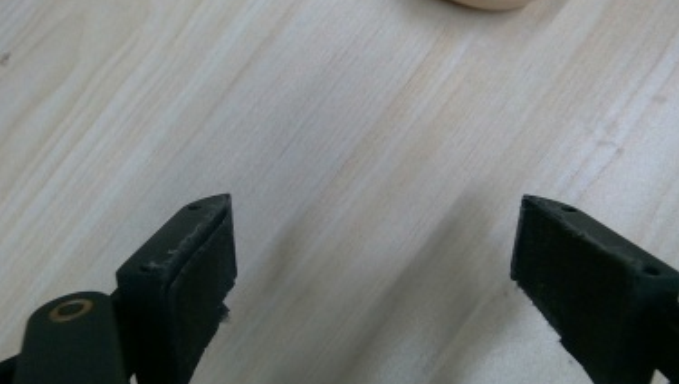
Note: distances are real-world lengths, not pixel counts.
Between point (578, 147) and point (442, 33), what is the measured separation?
5.7 cm

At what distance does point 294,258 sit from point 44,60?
0.369ft

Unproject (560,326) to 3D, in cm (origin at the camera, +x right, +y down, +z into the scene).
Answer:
(4.5, 2.8, 7.9)

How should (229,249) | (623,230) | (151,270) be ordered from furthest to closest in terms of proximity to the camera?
(623,230) > (229,249) > (151,270)

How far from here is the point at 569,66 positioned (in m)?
0.127

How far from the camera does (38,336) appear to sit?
2.23 inches

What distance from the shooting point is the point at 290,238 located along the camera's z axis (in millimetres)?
123

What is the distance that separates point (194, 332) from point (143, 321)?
0.010 meters

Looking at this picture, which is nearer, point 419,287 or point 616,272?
point 616,272

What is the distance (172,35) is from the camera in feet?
0.443

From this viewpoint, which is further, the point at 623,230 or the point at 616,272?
the point at 623,230

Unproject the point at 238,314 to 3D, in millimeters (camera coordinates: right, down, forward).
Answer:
(-31, 38, 120)

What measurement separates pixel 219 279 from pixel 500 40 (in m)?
0.114

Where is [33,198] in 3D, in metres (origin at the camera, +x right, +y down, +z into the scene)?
(-0.102, 0.002, 0.129)

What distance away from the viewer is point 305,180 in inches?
4.94

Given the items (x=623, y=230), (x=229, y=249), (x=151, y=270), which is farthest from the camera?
(x=623, y=230)

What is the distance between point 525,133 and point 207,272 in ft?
0.339

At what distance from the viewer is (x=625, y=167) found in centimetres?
12.1

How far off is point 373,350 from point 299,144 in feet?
0.223

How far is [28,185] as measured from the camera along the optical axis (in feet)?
0.425

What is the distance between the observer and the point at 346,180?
12.5 centimetres

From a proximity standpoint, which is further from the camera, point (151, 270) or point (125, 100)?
point (125, 100)

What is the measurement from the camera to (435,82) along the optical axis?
0.420 ft
